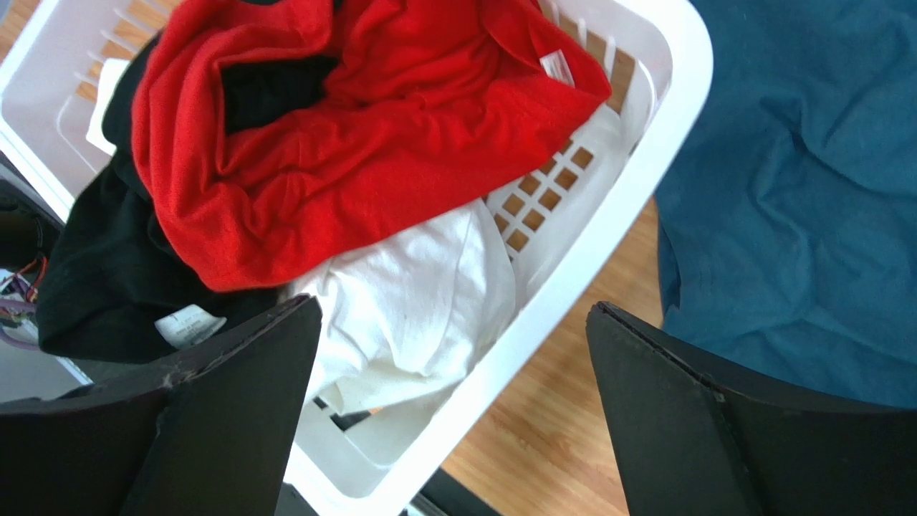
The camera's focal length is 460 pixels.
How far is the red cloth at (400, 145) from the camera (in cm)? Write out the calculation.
Physical size ~ 24.2 cm
Opposite edges: (132, 145), (562, 145)
Size in pixels = 562 - 132 = 430 px
Distance from the camera = focal length * physical size / size in pixels = 460 * 24.2 / 430 = 25.9 cm
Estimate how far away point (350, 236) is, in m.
0.25
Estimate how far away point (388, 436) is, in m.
0.29
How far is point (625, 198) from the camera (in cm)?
21.4
